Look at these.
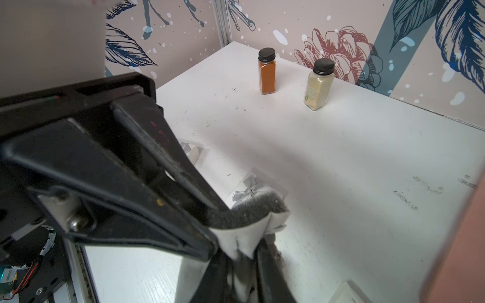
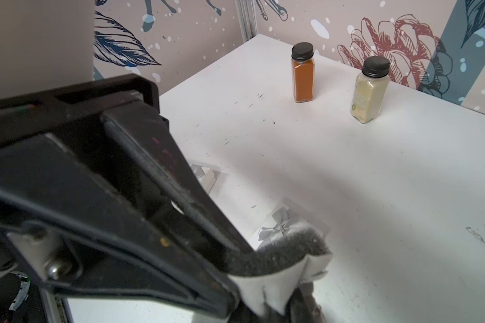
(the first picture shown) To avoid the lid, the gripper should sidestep left.
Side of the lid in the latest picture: right.
